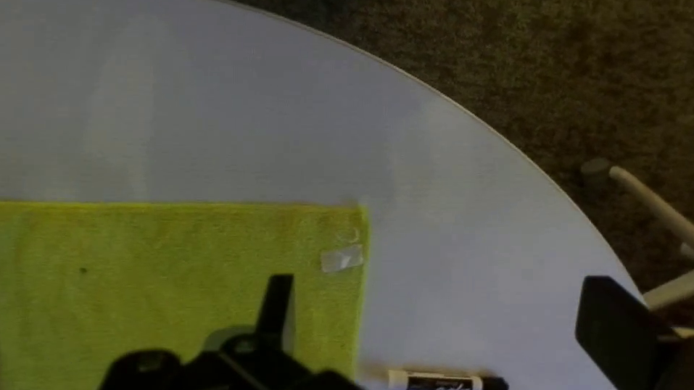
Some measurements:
<question>Could you estimate how far the spot at pixel <109, 186> is from the camera?</question>
<answer>The camera is 0.425 meters from the spot at pixel <109, 186>.</answer>
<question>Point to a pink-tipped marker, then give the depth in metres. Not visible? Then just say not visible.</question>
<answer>not visible</answer>
<question>How far is the towel at <162, 283> away from the spot at pixel <410, 375>? Not visible? Then just say not visible.</question>
<answer>I'd say 0.241 meters.</answer>
<question>Estimate the distance between the camera and the spot at pixel <405, 164>.</question>
<answer>Estimated at 0.446 meters.</answer>
